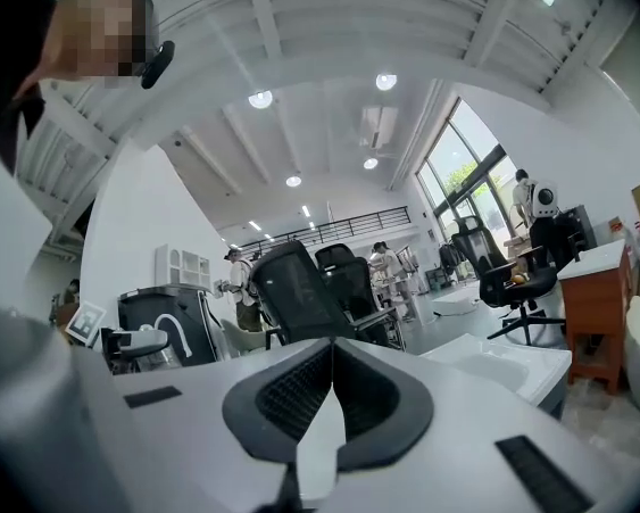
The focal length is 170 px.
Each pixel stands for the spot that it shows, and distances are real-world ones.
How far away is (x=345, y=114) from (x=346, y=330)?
18.871 feet

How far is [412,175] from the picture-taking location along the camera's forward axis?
541.7 centimetres

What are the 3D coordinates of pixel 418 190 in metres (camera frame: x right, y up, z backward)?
(3.416, 2.329, -5.233)

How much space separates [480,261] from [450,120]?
4.526 meters

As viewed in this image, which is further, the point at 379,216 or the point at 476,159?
the point at 379,216

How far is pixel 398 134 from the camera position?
174.84 inches

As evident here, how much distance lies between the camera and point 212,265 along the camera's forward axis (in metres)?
3.013

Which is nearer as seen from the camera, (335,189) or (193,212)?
(193,212)

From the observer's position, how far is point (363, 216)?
626.5 cm

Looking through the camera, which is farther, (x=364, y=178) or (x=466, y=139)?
(x=364, y=178)

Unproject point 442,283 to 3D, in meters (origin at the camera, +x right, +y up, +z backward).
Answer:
(3.937, -0.882, -4.722)

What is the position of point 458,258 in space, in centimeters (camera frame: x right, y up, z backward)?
(394.8, -5.7, -404.2)

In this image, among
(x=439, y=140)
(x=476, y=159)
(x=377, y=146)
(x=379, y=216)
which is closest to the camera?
(x=476, y=159)

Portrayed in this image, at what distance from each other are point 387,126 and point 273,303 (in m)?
5.646

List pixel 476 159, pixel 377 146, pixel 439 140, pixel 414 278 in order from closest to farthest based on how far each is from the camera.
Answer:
pixel 414 278
pixel 476 159
pixel 439 140
pixel 377 146

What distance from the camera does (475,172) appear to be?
2.839 meters

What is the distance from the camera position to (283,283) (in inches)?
26.42

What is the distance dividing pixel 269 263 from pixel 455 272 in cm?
594.7

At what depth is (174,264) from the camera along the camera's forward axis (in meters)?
2.077

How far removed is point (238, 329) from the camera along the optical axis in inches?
44.71

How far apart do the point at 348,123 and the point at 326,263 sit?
5.316 metres

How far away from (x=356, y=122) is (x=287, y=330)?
587.0cm

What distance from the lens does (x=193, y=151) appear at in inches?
177.60
